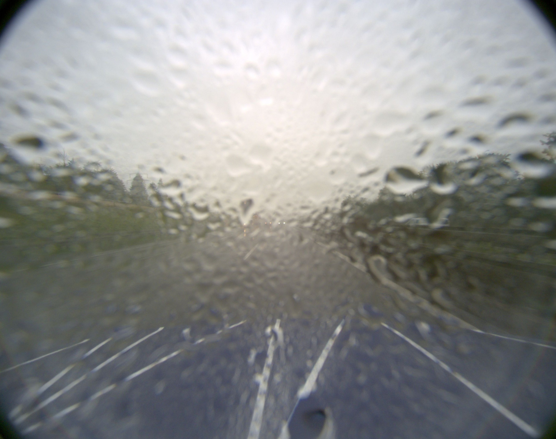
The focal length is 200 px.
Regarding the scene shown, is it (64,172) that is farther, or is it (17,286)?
(64,172)

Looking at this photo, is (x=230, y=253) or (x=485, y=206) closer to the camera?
(x=230, y=253)

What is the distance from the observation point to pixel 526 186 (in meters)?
23.5

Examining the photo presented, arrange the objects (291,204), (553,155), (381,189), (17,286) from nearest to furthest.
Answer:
(291,204)
(17,286)
(553,155)
(381,189)

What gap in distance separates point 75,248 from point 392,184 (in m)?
62.7

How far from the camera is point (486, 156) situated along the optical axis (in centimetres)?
2983

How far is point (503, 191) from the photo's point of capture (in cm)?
2541

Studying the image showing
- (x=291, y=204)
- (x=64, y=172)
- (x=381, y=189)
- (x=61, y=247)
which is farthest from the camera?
(x=64, y=172)

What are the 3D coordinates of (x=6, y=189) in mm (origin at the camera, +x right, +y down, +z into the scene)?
(-68664, -8048, 49241)

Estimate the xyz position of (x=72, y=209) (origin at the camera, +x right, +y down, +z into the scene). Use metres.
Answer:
(-19.25, -1.09, 18.22)

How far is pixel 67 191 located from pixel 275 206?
10805 cm

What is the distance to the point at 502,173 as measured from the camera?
28.2m

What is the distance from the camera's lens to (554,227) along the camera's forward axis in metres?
20.5

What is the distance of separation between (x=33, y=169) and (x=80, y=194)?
49.0 feet

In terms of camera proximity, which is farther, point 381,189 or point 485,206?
point 381,189

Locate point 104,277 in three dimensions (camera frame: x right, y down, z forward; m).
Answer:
(-5.24, 1.67, 5.87)

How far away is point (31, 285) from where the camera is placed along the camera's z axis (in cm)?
531

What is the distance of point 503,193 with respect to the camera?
25167 millimetres

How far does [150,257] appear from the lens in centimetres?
922

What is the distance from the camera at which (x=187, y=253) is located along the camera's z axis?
10123 mm

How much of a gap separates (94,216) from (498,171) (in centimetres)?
5124

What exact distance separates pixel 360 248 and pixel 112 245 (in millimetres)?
16737

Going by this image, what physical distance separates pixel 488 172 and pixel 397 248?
3656cm
